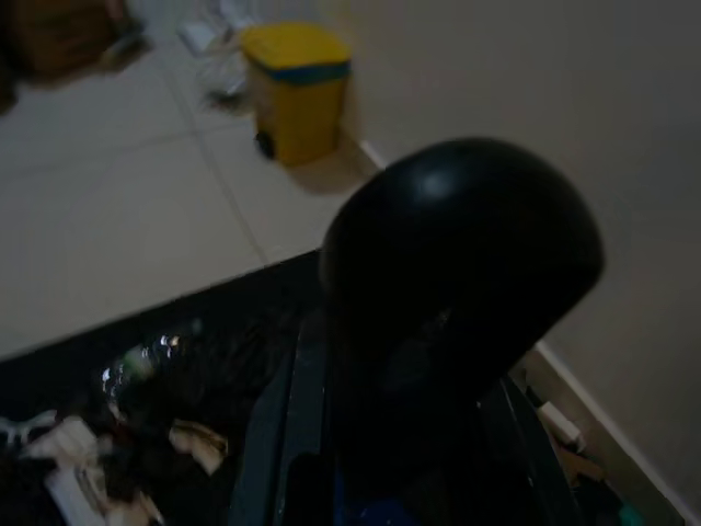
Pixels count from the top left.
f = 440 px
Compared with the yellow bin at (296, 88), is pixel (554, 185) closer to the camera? Yep
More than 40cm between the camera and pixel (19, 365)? Yep
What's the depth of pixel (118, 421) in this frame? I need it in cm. Approximately 69.9cm.
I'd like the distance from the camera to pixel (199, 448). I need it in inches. Depth: 27.0in.
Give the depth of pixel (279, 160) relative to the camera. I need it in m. Its depth is about 1.167m.
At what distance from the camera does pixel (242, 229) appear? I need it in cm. Roughly 102.0cm from the viewpoint.
